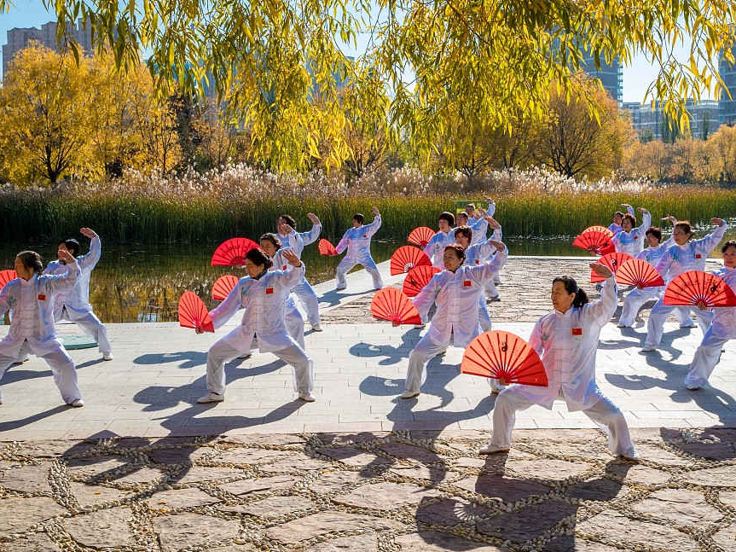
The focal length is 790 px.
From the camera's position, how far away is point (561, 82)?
6.95 m

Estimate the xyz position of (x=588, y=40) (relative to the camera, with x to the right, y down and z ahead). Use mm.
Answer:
(1873, -1997, 6645)

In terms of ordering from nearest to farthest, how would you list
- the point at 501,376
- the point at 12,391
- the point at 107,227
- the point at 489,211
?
the point at 501,376
the point at 12,391
the point at 489,211
the point at 107,227

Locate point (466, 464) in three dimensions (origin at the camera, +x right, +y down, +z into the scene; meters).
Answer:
(0.65, 1.25, 5.24)

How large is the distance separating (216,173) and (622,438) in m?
25.3

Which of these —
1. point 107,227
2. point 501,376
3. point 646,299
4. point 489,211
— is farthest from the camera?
point 107,227

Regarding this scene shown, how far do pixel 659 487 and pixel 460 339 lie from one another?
2.61 m

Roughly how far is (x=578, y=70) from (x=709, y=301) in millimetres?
2289

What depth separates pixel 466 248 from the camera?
9.66m

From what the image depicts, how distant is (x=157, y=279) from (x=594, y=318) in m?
14.1

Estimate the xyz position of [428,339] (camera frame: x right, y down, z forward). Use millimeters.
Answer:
(532, 554, 6924)

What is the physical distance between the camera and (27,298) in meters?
6.77

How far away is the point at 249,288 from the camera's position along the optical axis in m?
6.95

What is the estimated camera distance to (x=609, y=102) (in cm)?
4909

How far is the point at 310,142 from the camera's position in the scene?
326 inches

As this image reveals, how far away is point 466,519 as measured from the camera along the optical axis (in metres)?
4.40

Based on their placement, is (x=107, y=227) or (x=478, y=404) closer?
(x=478, y=404)

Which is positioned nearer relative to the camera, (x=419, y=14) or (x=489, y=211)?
(x=419, y=14)

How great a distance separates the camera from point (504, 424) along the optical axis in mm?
5329

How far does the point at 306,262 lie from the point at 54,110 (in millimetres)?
19512

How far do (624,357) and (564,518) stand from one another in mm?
4536

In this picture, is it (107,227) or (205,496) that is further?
(107,227)

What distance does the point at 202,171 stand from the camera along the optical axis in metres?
46.7
